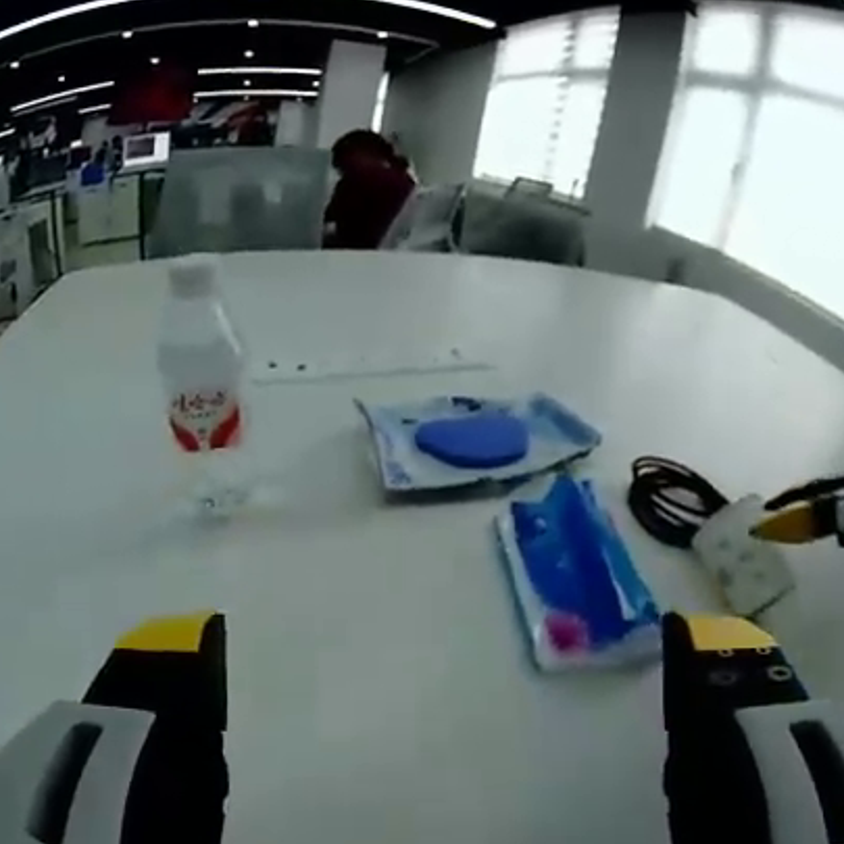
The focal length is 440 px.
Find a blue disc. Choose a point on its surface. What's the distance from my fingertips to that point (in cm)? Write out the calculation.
Where the fingertips would meet: at (454, 577), depth ≈ 12.4 cm
Blue disc: at (484, 438), depth ≈ 39.1 cm
Forward = object depth - fingertip depth = 39.1 - 12.4 = 26.7 cm
Right of the fingertips ≈ 2.2 cm
Down from the fingertips ≈ -2.3 cm
Total distance = √(forward² + right² + down²) = √(26.7² + 2.2² + (-2.3)²) = 26.9 cm
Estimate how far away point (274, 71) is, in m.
4.354
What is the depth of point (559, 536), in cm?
28.7
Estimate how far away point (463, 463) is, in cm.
36.4
